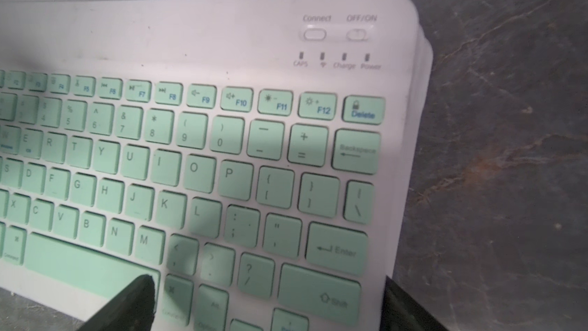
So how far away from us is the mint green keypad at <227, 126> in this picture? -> approximately 10.1cm
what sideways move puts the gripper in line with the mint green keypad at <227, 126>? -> left: 1.6cm
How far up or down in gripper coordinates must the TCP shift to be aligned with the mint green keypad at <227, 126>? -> up: 5.5cm
